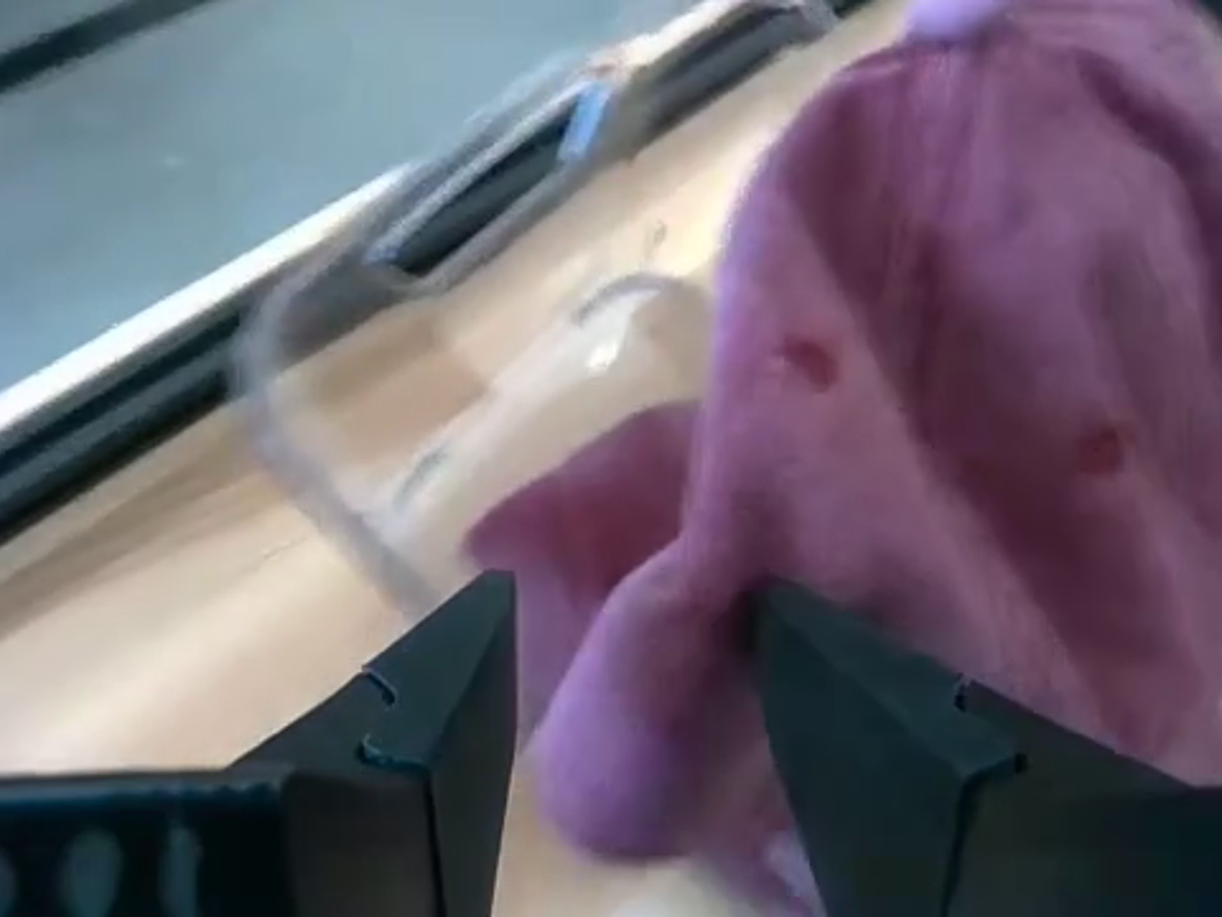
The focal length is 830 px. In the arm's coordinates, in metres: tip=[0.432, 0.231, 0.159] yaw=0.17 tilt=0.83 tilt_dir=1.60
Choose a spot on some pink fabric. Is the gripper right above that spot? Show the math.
Pink fabric: pixel (981, 447)
Where the gripper would land: (648, 610)
Offset right in the picture ≈ 0.052 m
Offset up in the picture ≈ 0.027 m
Picture right, in the arm's axes = (cos(yaw), sin(yaw)) = (cos(0.17), sin(0.17)) = (0.986, 0.169)
Picture up, in the arm's axes = (-sin(yaw), cos(yaw)) = (-0.169, 0.986)
Move = offset right × picture right + offset up × picture up = 0.052 × (0.986, 0.169) + 0.027 × (-0.169, 0.986) = (0.047, 0.035) m
New position = tip + move = (0.432, 0.231) + (0.047, 0.035) = (0.479, 0.266) m
Distance to move = √(0.047² + 0.035²) = 0.059 m
Lined up (within 0.02 m)? 0.059 ≥ 0.02, so no
